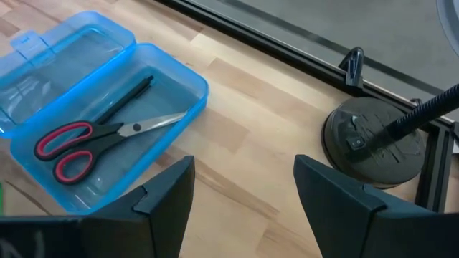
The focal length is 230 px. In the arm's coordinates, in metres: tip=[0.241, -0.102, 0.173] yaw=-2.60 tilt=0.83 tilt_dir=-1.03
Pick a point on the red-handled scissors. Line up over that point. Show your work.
Red-handled scissors: at (94, 140)
Spot straight below the gripper: (236, 216)
Offset right in the image ≈ -0.176 m
Offset up in the image ≈ 0.085 m
Image right, in the arm's axes = (cos(yaw), sin(yaw)) = (cos(-2.60), sin(-2.60)) = (-0.857, -0.516)
Image up, in the arm's axes = (-sin(yaw), cos(yaw)) = (0.516, -0.857)
Move = offset right × image right + offset up × image up = -0.176 × (-0.857, -0.516) + 0.085 × (0.516, -0.857) = (0.195, 0.018) m
Target = tip + move = (0.241, -0.102) + (0.195, 0.018) = (0.436, -0.084) m
Distance to move = √(0.195² + 0.018²) = 0.196 m
Lined up to begin with (within 0.02 m)? 0.196 ≥ 0.02, so no
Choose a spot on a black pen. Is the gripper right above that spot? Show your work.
Black pen: at (128, 97)
Spot straight below the gripper: (236, 216)
Offset right in the image ≈ -0.150 m
Offset up in the image ≈ 0.156 m
Image right, in the arm's axes = (cos(yaw), sin(yaw)) = (cos(-2.60), sin(-2.60)) = (-0.857, -0.516)
Image up, in the arm's axes = (-sin(yaw), cos(yaw)) = (0.516, -0.857)
Move = offset right × image right + offset up × image up = -0.150 × (-0.857, -0.516) + 0.156 × (0.516, -0.857) = (0.209, -0.056) m
Target = tip + move = (0.241, -0.102) + (0.209, -0.056) = (0.450, -0.158) m
Distance to move = √(0.209² + (-0.056)²) = 0.216 m
Lined up (within 0.02 m)? 0.216 ≥ 0.02, so no
